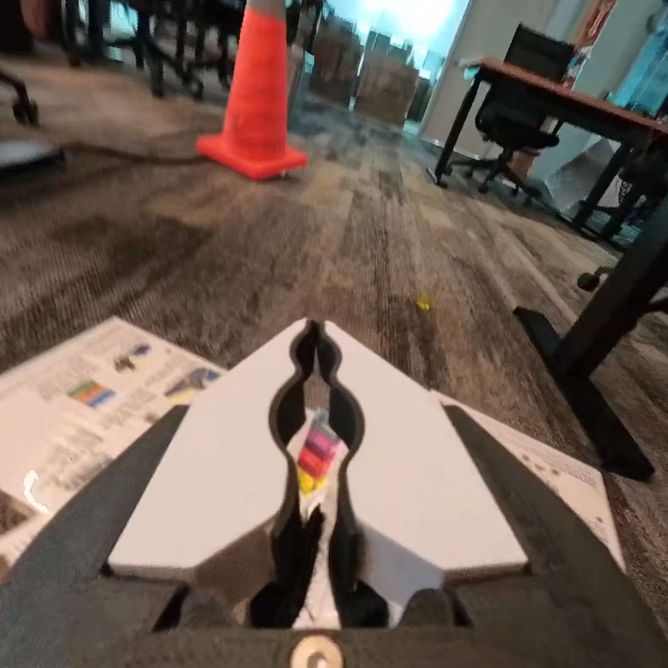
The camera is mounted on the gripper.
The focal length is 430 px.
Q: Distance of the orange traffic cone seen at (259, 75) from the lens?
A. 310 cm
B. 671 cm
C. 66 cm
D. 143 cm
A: D
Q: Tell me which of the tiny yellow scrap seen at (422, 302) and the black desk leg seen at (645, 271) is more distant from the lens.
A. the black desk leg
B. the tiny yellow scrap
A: B
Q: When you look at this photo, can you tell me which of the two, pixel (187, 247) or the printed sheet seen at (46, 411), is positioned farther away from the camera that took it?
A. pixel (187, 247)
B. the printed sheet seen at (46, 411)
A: A
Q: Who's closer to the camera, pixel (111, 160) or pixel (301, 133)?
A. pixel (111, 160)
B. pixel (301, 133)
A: A
